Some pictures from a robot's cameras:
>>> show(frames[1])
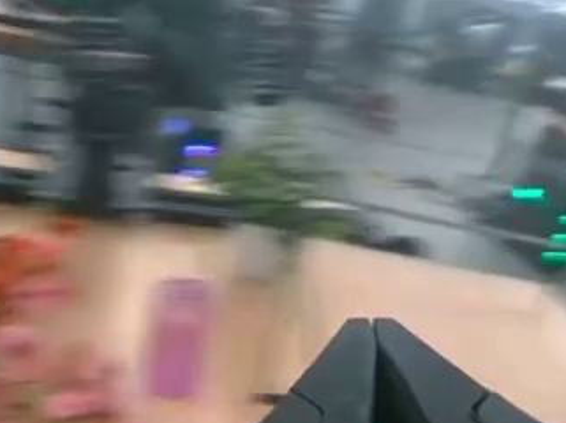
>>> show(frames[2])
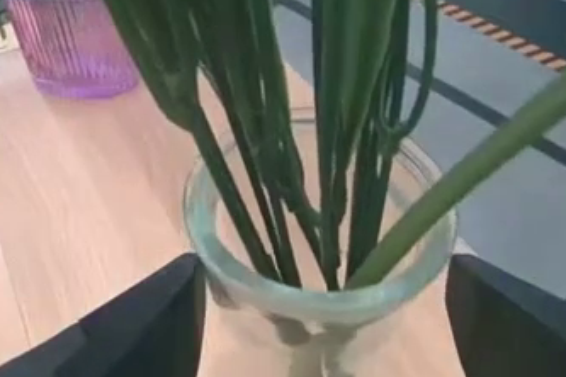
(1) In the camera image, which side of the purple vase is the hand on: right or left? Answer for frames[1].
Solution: right
